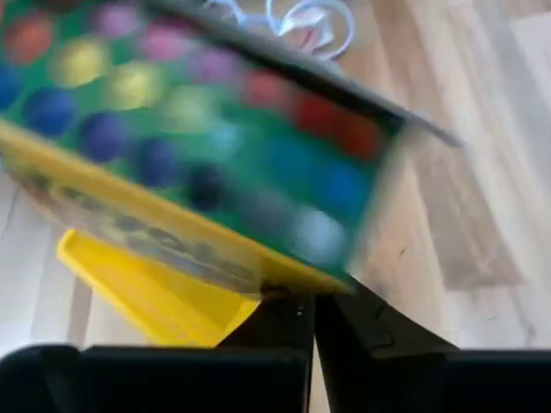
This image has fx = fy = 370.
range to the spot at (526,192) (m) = 0.23
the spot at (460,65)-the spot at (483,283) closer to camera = spot at (483,283)
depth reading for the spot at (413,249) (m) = 0.23
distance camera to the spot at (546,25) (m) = 0.27
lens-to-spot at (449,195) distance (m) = 0.24
